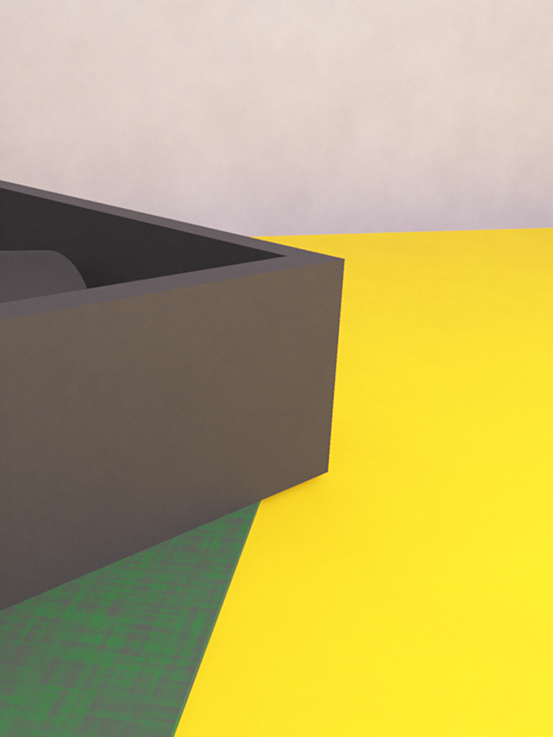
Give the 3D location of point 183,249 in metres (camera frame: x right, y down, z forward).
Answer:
(-0.033, -0.042, 0.336)

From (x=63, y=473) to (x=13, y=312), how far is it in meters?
0.04

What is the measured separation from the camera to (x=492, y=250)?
757mm

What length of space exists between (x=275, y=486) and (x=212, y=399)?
4.7cm

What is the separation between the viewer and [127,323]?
243mm

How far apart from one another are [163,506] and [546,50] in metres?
0.79

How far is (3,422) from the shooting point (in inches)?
8.78

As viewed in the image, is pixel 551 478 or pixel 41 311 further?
pixel 551 478

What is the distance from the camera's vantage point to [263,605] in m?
0.25

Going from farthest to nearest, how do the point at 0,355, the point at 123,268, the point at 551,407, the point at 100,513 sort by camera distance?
the point at 551,407 → the point at 123,268 → the point at 100,513 → the point at 0,355

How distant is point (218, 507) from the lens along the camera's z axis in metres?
0.29

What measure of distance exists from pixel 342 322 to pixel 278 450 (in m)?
0.23

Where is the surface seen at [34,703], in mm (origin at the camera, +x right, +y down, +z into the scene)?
(-52, 72, 204)

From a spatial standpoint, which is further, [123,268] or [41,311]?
[123,268]

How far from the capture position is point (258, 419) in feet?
0.96

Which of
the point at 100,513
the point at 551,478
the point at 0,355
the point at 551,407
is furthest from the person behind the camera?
the point at 551,407

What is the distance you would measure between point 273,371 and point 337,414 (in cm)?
10.2

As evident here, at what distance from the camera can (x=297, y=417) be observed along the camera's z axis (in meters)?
0.31

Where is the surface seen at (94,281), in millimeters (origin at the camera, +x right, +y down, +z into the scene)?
(-72, -35, 376)

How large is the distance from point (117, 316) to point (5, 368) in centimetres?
3.3

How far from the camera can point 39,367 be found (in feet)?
0.74

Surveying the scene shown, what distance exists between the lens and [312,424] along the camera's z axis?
31.3 centimetres

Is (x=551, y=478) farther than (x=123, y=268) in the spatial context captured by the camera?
No
